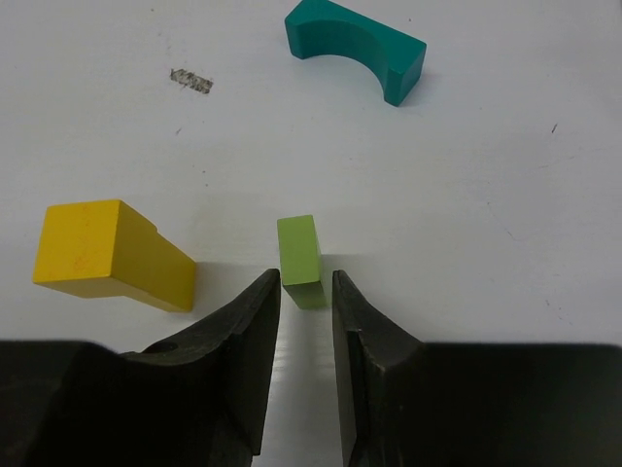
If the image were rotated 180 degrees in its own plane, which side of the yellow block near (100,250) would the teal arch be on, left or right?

Left.

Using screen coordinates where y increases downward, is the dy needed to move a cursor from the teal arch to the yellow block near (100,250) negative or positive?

Positive.

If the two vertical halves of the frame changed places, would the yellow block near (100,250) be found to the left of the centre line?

No.

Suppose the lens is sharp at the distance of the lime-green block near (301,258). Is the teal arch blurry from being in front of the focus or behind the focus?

Behind the focus.

